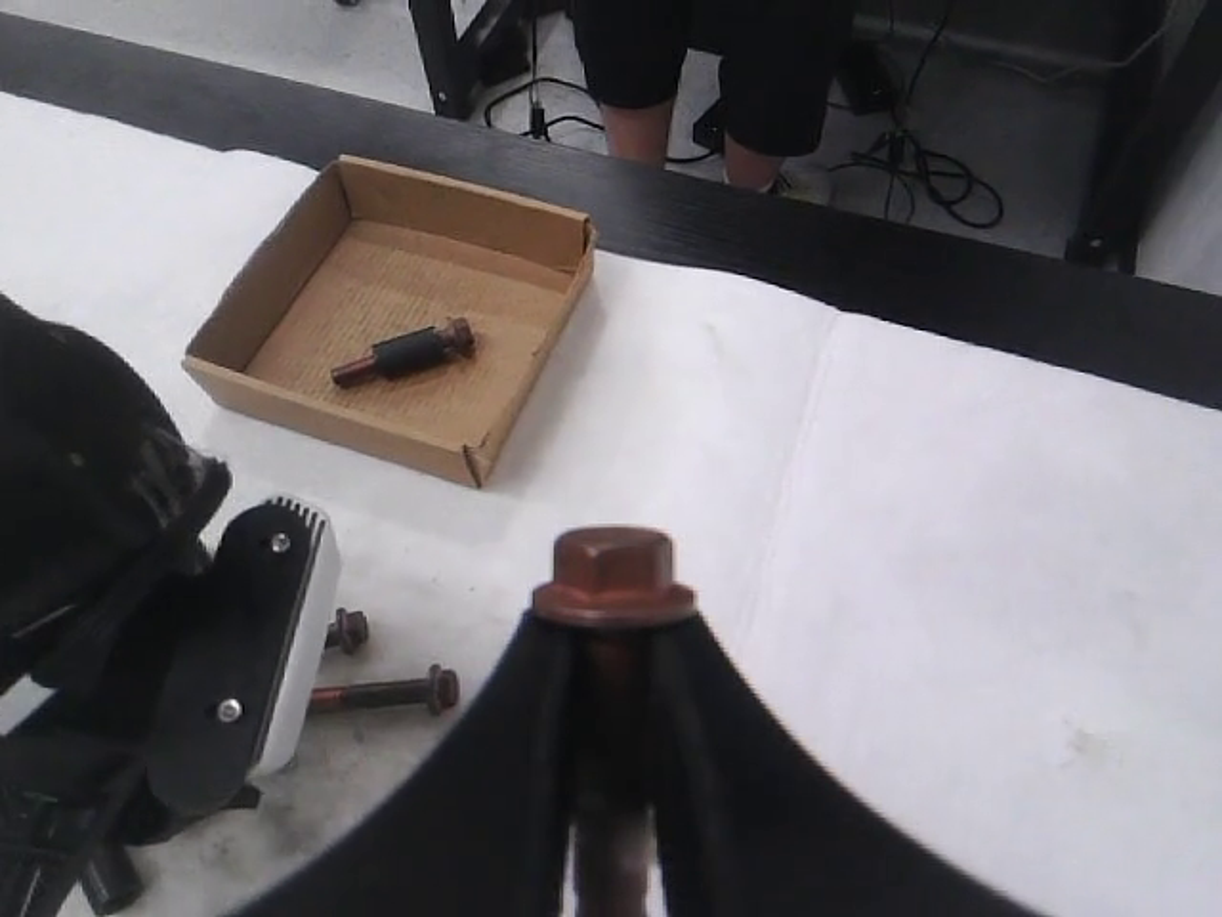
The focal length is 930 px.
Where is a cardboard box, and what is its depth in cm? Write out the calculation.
Pixel: (461, 209)
Opposite edges: (248, 261), (548, 357)
Apparent span = √((548 − 248)² + (357 − 261)²) = 315 px
True span ≈ 16.5 cm
Depth = focal length × true span / apparent span = 930 × 16.5 / 315 = 48.7 cm
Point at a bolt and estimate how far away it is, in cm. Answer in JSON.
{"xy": [611, 570], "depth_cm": 11.0}
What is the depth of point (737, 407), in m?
0.476
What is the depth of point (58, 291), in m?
0.529
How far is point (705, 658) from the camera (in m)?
0.101
